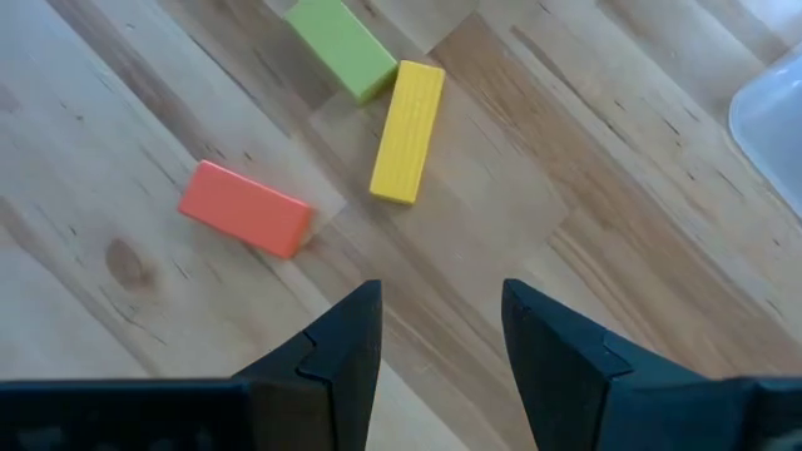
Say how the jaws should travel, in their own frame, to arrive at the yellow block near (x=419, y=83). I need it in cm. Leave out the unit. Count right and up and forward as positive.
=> (-0.5, 5.1, 13.1)
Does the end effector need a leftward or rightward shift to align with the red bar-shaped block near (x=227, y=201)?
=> left
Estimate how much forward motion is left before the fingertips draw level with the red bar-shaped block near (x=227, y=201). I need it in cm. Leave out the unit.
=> 10.2
